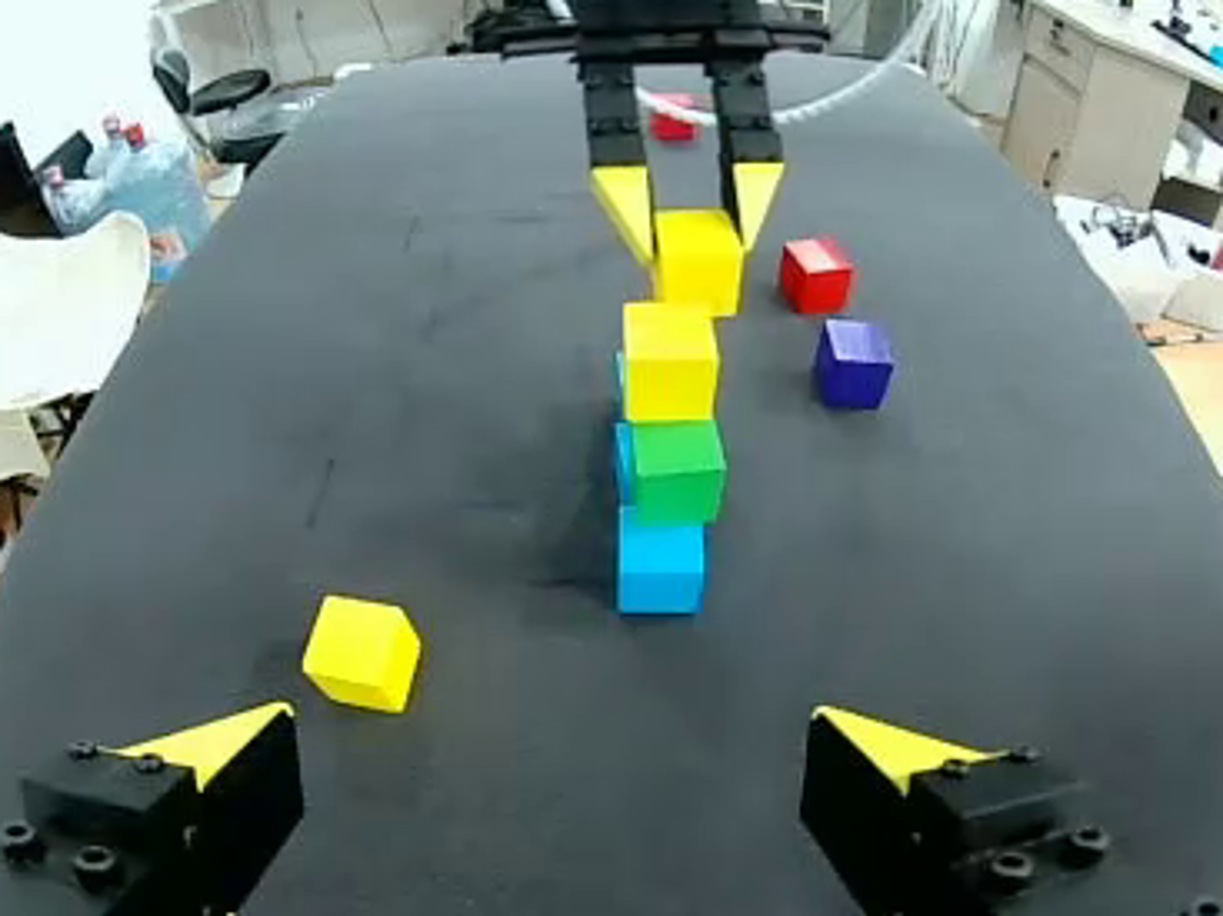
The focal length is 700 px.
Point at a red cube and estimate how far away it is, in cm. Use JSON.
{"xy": [818, 264], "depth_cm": 35.3}
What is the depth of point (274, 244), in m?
0.469
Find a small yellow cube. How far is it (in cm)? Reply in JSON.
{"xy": [698, 244], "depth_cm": 24.1}
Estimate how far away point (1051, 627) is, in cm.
23.6
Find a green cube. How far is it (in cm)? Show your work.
Pixel: (674, 454)
Endpoints: (677, 425), (681, 525)
Apparent size = √((681 - 677)² + (525 - 425)²) = 100 px
Real size ≈ 3.6 cm
Depth = focal length · real size / apparent size = 700 · 3.6 / 100 = 25.2 cm
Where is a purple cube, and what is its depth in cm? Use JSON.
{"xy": [854, 364], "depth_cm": 30.4}
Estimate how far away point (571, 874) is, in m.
0.203
